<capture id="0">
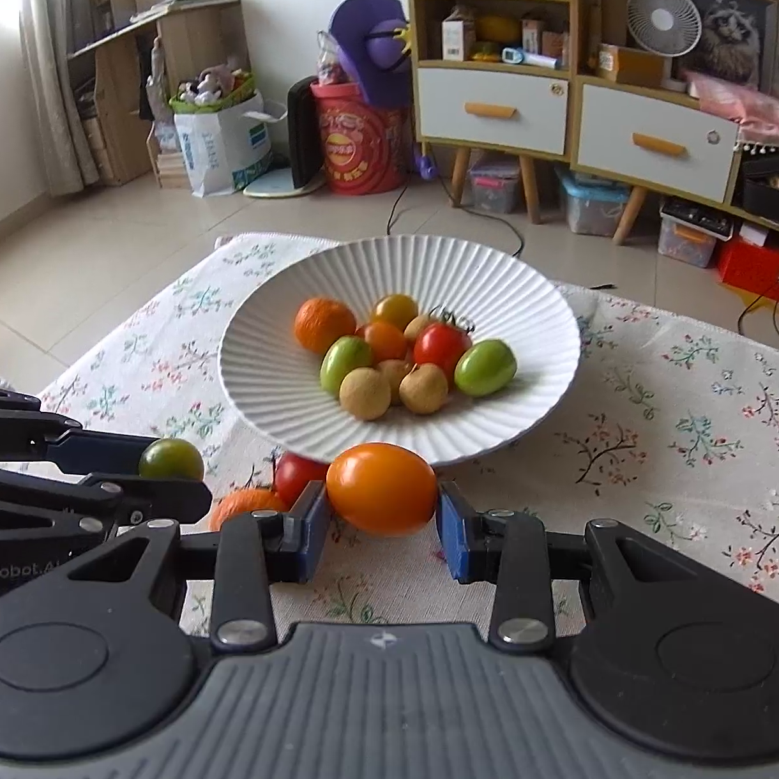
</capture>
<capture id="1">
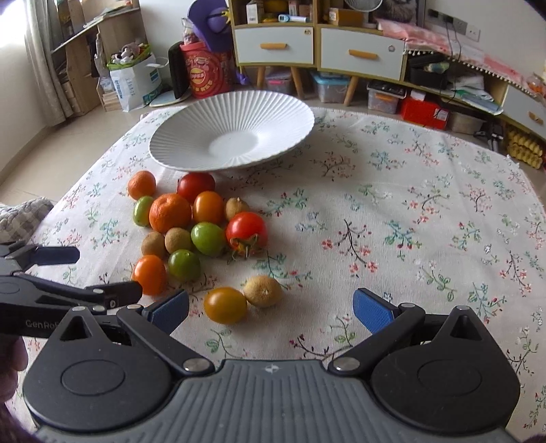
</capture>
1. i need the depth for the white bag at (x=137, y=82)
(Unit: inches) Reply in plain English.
Approximately 45.2 in.
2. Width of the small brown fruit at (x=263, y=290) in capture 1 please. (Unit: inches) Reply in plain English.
That'd be about 1.1 in.
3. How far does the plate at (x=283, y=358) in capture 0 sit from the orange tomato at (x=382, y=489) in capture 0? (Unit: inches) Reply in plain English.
~6.5 in
